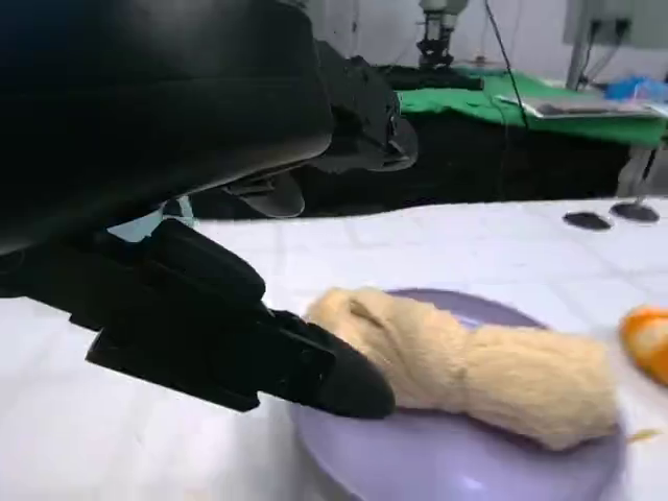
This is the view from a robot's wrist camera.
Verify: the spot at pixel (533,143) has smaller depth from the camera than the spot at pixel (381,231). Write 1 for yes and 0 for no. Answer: 0
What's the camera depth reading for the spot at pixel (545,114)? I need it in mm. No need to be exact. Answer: 787
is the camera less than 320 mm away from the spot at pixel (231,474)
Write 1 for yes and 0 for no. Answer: 1
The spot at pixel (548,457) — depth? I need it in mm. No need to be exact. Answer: 209
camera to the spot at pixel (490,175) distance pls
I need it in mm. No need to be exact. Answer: 818
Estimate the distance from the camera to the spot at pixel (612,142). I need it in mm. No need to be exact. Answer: 791
